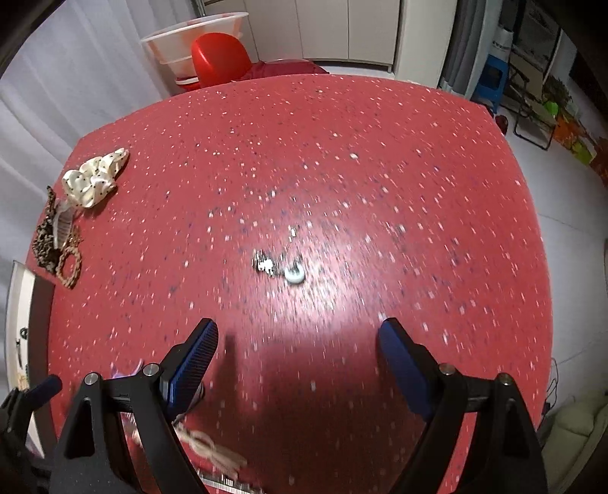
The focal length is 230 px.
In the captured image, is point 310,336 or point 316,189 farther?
point 316,189

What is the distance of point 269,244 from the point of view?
0.15 m

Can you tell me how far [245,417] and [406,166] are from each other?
0.705 feet

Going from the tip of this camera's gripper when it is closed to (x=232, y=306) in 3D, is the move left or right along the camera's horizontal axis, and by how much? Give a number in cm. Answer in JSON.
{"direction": "left", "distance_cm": 4.3}

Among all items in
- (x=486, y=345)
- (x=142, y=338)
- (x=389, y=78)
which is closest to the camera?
(x=486, y=345)

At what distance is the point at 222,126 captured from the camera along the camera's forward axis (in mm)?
205

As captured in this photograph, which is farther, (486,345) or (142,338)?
(142,338)

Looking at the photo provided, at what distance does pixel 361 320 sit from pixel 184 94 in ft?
1.21

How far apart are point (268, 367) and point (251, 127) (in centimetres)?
20.5

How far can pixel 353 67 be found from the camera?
3.688 ft

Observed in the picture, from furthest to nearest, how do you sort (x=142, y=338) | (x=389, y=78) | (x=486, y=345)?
(x=389, y=78) → (x=142, y=338) → (x=486, y=345)

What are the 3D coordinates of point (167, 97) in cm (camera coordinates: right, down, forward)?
(-59.5, -73.9, 74.7)

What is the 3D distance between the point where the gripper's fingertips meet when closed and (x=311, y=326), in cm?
0.9

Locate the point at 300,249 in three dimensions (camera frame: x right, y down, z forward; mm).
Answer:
(2, -7, 150)

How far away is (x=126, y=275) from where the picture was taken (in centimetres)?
16.0

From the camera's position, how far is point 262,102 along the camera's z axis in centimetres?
21.3

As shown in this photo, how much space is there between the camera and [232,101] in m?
0.22

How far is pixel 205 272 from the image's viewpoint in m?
0.15

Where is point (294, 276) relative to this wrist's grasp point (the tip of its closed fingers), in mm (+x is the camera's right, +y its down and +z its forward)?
(-3, -26, 8)

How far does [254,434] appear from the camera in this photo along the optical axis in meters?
0.11

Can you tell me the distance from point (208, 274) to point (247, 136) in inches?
5.17

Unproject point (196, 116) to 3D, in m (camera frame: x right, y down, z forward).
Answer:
(-0.121, -0.171, 0.222)

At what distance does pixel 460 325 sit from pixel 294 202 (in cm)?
14.3

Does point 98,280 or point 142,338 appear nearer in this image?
point 142,338

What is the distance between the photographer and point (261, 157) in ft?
0.59

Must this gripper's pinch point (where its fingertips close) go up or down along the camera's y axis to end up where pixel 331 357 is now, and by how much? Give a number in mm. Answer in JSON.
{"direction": "down", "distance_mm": 20}

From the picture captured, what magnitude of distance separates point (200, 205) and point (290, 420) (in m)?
0.17
